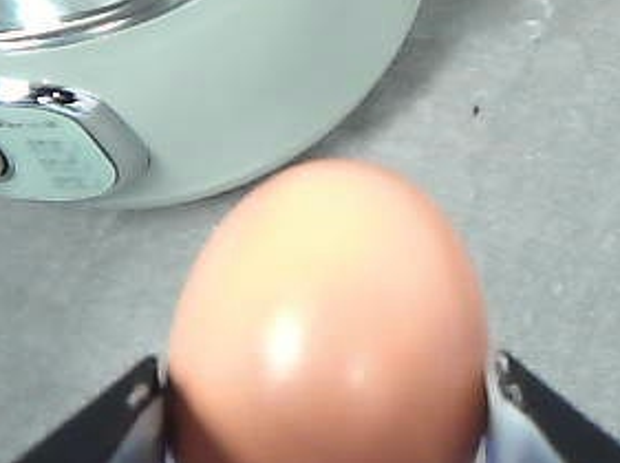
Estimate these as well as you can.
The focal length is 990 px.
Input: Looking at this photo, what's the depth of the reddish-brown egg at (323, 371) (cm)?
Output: 11.0 centimeters.
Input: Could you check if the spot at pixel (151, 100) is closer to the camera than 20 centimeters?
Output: Nope.
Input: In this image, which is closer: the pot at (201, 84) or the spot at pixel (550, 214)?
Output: The pot at (201, 84).
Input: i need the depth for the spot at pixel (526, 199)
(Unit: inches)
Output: 15.6 inches.
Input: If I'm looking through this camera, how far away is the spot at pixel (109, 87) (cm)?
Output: 31.8 centimeters.
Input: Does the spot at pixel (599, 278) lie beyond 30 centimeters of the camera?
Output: Yep.
